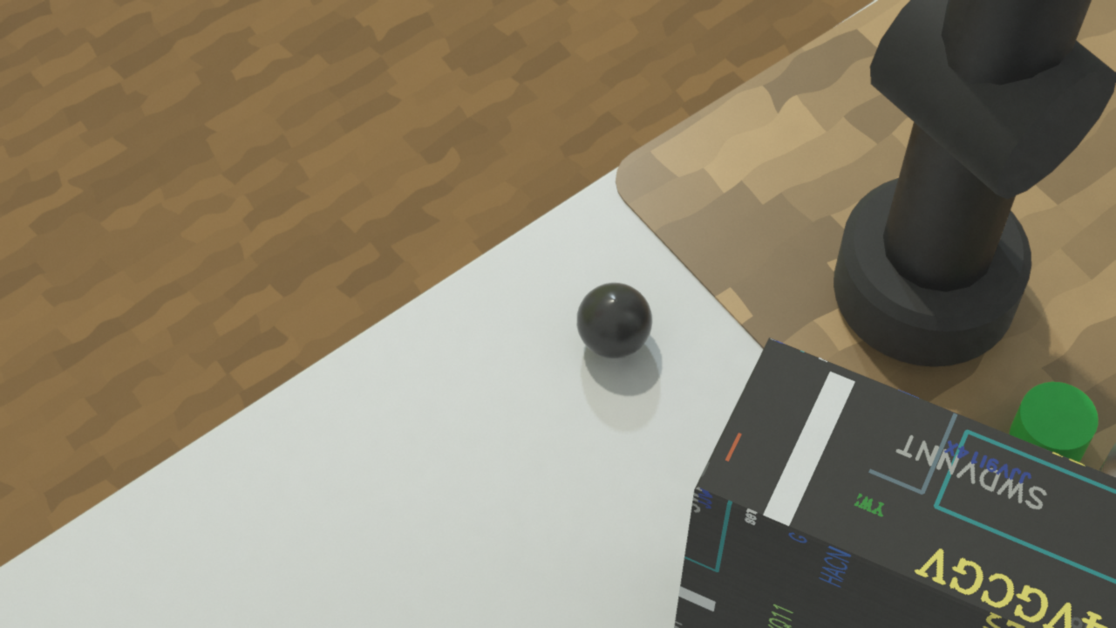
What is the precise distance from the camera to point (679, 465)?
71.4 cm

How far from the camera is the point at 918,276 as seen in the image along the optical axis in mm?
709

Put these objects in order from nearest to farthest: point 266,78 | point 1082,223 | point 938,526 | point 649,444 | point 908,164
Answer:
point 938,526 < point 908,164 < point 649,444 < point 1082,223 < point 266,78

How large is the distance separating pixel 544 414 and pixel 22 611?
20.8 cm

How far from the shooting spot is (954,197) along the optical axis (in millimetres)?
661

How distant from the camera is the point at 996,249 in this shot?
2.370 ft

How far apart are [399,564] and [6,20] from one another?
124.7 cm

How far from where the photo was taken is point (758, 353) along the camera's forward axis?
2.428 feet

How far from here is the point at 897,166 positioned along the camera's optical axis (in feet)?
2.580

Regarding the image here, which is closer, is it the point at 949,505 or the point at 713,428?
the point at 949,505

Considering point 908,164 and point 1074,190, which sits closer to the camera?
point 908,164

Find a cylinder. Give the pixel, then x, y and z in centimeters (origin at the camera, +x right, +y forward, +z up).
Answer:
(1057, 419), at (18.8, 70.0, -4.0)

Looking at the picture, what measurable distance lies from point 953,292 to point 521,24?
1120 mm

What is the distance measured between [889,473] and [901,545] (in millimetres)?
23

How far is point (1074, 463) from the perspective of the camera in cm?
53.2

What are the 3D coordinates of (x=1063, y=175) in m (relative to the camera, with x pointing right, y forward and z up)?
(0.213, 0.784, 0.058)

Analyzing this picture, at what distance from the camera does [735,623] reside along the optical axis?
0.590m

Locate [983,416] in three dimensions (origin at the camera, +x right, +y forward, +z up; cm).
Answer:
(16.6, 72.4, -4.0)
